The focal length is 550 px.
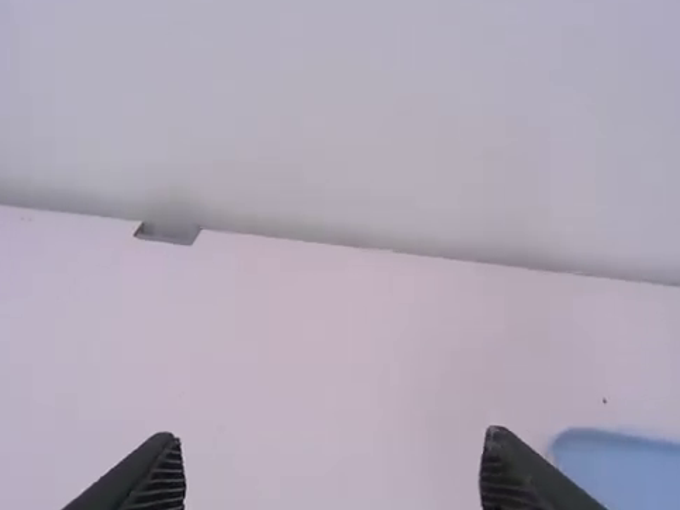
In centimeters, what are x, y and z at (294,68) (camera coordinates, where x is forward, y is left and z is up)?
(49.7, 4.1, 16.8)

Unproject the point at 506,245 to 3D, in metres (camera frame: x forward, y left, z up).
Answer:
(0.574, -0.171, 0.009)

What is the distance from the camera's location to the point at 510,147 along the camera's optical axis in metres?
0.51

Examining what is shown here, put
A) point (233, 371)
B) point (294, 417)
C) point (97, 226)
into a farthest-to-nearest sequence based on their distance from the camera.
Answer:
point (97, 226)
point (233, 371)
point (294, 417)

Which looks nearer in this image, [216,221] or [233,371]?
[233,371]

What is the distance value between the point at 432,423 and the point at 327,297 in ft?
0.51

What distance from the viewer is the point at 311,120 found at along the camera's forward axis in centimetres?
52.5

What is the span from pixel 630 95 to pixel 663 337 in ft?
0.70

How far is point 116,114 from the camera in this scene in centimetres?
54.7

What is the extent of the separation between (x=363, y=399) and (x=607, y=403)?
188mm

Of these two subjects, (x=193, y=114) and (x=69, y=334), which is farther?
(x=193, y=114)

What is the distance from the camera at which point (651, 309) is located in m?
0.52

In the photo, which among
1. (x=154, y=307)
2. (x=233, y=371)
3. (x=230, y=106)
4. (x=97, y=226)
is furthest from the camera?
(x=97, y=226)

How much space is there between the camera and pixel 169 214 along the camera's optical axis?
1.997 ft

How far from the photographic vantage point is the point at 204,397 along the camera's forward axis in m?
0.41

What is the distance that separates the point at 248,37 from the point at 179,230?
0.22m

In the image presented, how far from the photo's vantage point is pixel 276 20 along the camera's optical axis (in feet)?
1.56

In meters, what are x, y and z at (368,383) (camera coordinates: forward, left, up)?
(0.429, -0.022, -0.100)

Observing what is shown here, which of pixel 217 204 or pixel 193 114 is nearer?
pixel 193 114

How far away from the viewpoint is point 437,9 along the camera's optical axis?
0.46 m

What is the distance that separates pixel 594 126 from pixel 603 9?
9.8 centimetres

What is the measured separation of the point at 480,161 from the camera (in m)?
0.53

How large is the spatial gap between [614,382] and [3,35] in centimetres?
62.6
